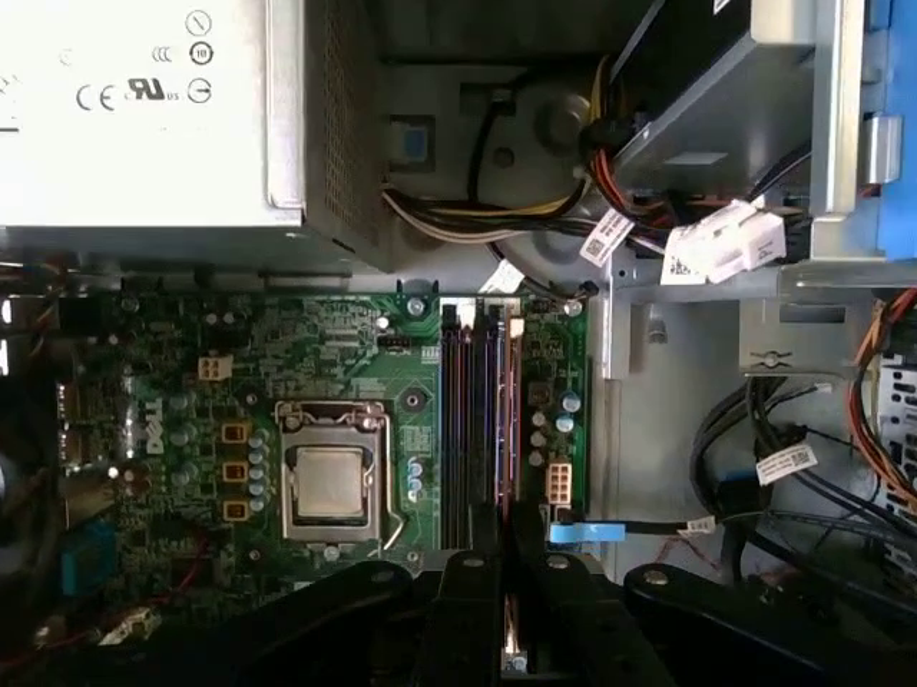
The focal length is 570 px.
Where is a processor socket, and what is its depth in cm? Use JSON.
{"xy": [335, 440], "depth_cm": 26.1}
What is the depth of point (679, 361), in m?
0.281
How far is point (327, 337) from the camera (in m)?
0.262
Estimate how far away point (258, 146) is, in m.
0.116
